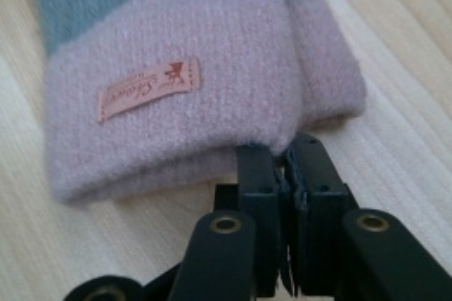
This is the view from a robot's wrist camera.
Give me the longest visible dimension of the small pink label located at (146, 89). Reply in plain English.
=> 3 cm.
